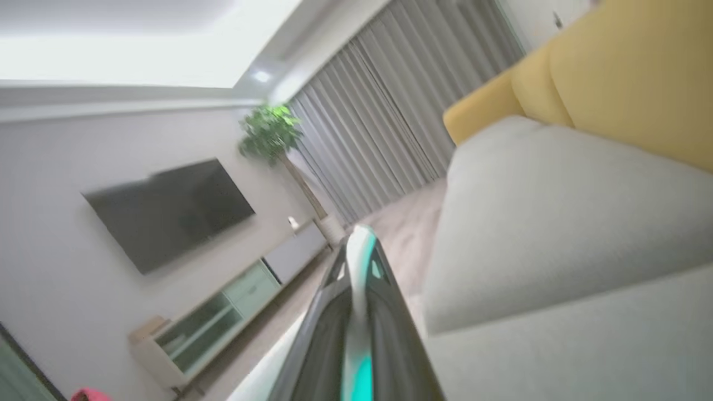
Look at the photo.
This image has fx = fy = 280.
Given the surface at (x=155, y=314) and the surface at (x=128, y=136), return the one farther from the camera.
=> the surface at (x=128, y=136)
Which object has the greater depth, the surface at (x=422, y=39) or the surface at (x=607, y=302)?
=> the surface at (x=422, y=39)
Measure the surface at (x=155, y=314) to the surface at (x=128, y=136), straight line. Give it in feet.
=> 4.8 ft
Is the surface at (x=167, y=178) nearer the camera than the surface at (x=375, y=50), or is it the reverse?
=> the surface at (x=167, y=178)
